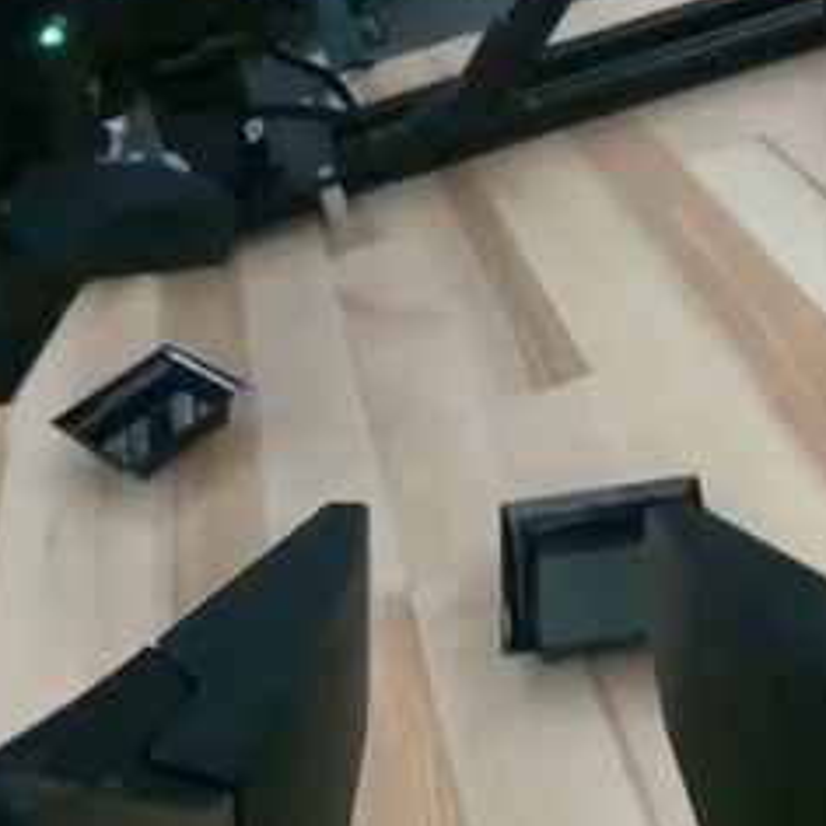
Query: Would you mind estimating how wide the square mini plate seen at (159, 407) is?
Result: 6.0 centimeters
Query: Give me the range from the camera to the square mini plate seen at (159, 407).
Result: 47.1 centimeters
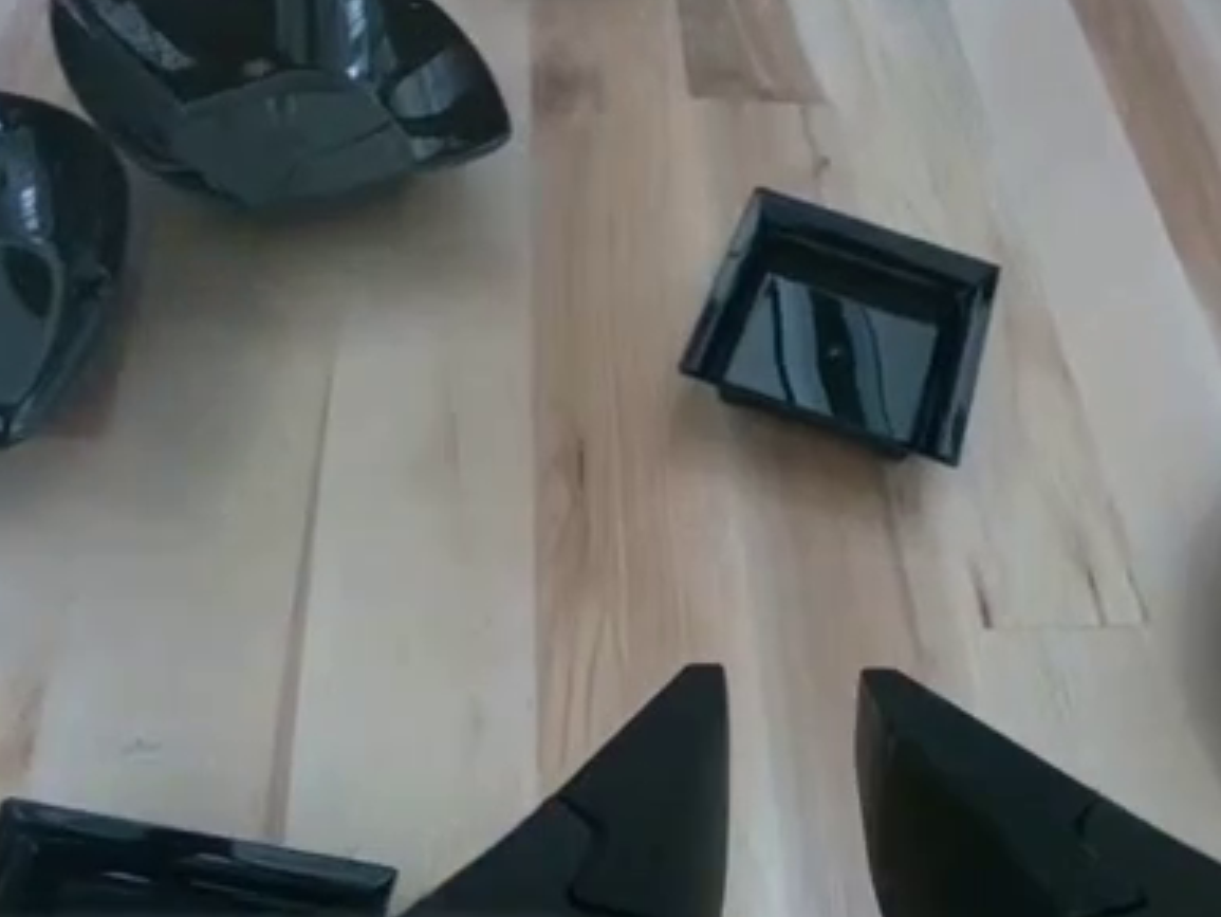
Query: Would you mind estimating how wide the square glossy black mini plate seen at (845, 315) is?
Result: 6.3 centimeters
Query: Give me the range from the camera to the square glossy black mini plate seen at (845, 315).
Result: 24.7 centimeters
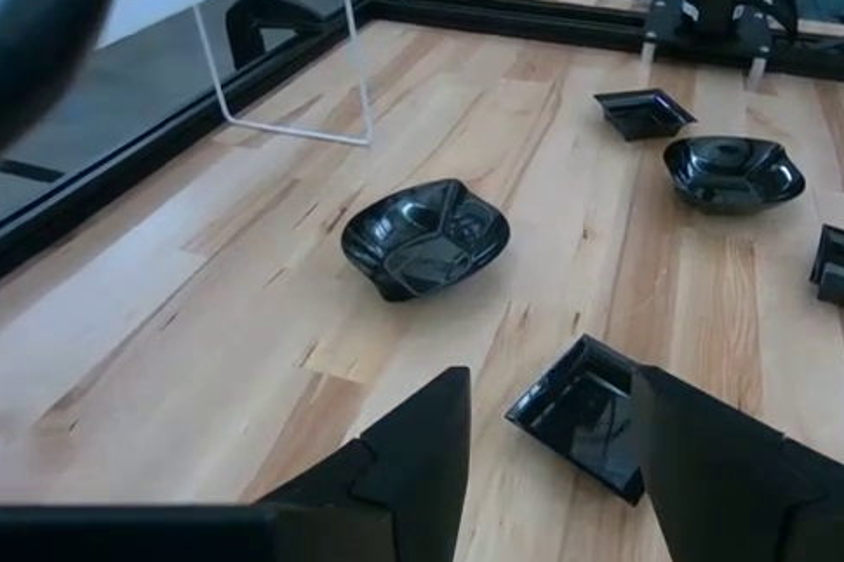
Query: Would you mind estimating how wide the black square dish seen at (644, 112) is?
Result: 6.5 centimeters
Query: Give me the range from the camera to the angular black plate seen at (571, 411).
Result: 24.7 centimeters
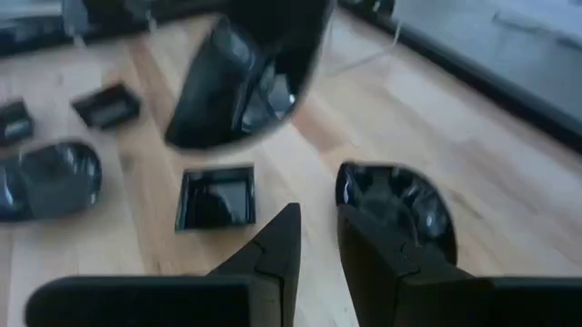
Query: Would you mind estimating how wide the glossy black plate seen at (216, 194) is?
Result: 6.2 centimeters
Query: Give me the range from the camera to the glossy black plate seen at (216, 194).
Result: 25.8 centimeters
